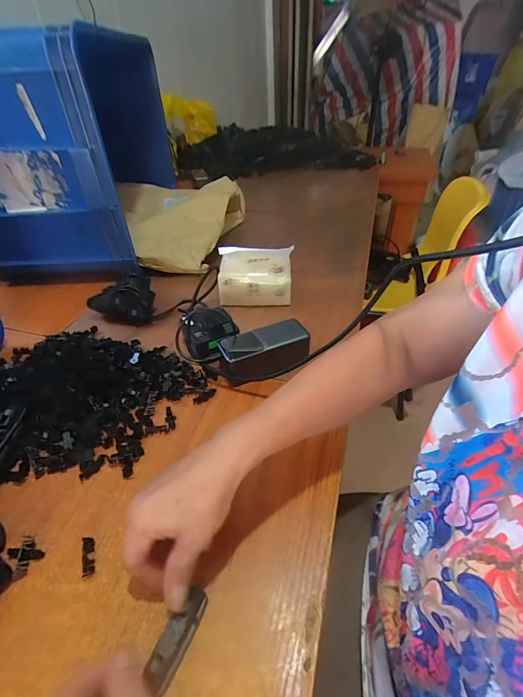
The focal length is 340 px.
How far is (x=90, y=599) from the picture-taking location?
0.305 meters

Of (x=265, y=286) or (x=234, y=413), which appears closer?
(x=234, y=413)

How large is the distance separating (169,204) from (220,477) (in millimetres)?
941

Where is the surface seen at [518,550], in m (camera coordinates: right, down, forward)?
(0.137, 0.107, 0.183)

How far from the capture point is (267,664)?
0.886 ft

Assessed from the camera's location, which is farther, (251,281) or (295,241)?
(295,241)

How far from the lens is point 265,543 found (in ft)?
1.081

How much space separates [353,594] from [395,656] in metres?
0.117

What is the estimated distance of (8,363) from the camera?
1.752 ft

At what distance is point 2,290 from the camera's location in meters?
0.724

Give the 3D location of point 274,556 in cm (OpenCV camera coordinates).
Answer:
(1.2, 19.5, 32.2)

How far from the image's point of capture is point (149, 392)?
484mm

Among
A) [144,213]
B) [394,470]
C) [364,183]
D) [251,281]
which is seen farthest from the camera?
[364,183]

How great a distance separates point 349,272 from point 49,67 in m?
0.615

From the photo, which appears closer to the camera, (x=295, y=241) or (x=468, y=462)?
(x=468, y=462)

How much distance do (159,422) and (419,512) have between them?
0.315 m

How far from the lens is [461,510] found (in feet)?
0.757

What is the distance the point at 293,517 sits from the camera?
346 millimetres

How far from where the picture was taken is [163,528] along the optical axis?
26.9cm

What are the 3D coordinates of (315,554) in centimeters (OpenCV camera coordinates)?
(5.1, 19.5, 32.5)

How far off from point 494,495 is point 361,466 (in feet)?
2.284

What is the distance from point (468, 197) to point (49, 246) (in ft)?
3.756

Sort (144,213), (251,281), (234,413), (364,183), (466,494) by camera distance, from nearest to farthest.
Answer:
(466,494), (234,413), (251,281), (144,213), (364,183)
